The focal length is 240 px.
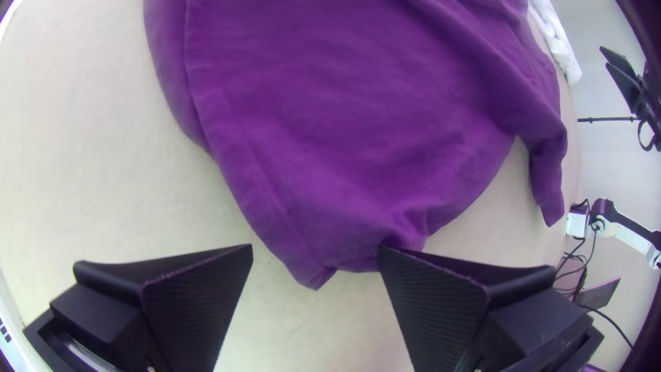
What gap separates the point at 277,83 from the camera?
0.373 ft

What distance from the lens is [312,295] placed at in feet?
0.45

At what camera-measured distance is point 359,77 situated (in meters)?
0.12

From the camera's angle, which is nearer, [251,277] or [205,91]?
[205,91]

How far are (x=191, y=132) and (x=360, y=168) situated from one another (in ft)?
0.30

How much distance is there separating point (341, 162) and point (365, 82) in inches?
1.98

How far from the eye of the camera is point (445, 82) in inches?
5.33

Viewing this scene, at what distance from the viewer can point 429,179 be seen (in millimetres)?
131

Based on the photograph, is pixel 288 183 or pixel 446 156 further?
pixel 446 156

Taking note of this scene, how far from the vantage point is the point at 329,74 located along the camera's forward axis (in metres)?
0.12

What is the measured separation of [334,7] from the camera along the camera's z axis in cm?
12.0

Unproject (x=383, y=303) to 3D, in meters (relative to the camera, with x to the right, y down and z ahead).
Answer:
(0.051, 0.082, 0.153)

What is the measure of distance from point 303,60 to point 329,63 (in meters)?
0.01

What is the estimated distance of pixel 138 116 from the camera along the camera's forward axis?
10.3 cm

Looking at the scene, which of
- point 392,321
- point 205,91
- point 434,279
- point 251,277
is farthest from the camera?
point 392,321

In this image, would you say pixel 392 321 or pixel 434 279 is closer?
pixel 434 279

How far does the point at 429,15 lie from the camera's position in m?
0.12

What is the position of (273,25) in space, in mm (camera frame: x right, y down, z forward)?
(-23, -94, 110)

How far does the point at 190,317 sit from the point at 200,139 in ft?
0.28

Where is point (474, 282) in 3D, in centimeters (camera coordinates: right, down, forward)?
(4.0, 2.3, 4.7)

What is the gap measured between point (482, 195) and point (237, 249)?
203 millimetres

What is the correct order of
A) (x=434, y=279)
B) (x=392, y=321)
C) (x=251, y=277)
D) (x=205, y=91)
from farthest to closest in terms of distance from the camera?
(x=392, y=321), (x=251, y=277), (x=205, y=91), (x=434, y=279)
